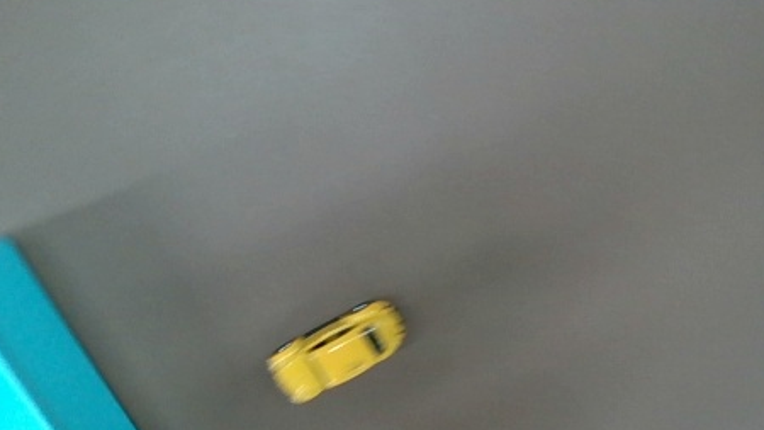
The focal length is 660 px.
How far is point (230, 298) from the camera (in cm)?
52.1
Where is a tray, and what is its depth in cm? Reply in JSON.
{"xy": [78, 376], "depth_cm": 49.5}
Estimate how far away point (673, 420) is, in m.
0.60
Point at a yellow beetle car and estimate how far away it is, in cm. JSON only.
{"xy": [338, 350], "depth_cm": 49.9}
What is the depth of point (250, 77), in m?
0.47
